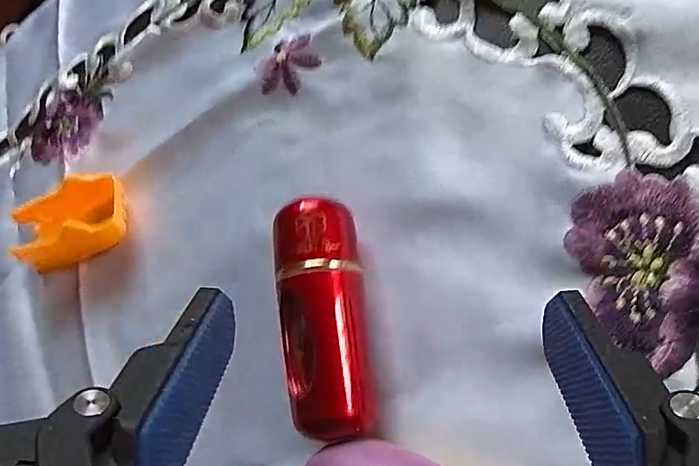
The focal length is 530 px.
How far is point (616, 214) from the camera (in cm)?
14.3
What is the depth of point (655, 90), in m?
0.153
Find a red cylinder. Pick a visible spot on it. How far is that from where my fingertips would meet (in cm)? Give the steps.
Where the fingertips would meet: at (390, 300), depth ≈ 12.9 cm
Red cylinder: at (334, 405), depth ≈ 13.0 cm
Ahead = object depth − fingertip depth = 13.0 − 12.9 = 0.1 cm
Right of the fingertips ≈ -1.5 cm
Down from the fingertips ≈ 3.0 cm
Total distance = √(ahead² + right² + down²) = √(0.1² + (-1.5)² + 3.0²) = 3.4 cm
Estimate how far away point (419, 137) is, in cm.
17.7
